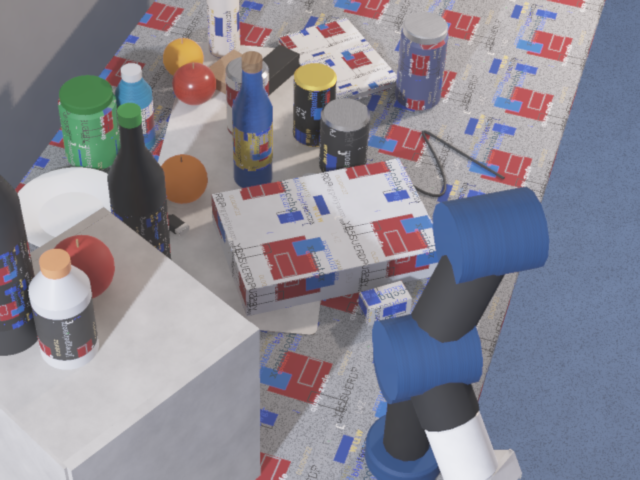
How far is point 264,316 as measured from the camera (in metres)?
1.77

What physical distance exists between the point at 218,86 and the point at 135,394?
34.55 inches

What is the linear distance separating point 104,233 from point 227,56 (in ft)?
2.37

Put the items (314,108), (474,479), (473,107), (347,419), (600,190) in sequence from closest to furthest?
(474,479)
(347,419)
(314,108)
(473,107)
(600,190)

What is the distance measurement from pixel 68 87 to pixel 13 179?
45.4 cm

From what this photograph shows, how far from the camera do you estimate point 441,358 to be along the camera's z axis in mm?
1163

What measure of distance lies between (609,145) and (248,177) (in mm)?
1577

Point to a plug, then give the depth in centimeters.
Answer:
(177, 225), 186.8 centimeters

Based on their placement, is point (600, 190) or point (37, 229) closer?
point (37, 229)

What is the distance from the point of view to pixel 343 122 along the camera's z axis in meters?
1.89

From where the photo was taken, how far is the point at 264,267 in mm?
1759

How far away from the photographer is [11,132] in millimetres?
2247

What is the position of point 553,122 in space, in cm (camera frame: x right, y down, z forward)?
(38.0, -19.1, 207.7)

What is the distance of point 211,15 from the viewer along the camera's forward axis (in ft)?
6.90

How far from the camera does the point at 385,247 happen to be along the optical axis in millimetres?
1792

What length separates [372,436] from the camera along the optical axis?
1596 mm

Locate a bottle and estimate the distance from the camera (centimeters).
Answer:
[63,312], 127.6 centimeters

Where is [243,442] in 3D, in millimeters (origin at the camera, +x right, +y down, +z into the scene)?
(-90, 239, 1507)

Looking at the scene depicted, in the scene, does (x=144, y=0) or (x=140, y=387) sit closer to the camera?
(x=140, y=387)
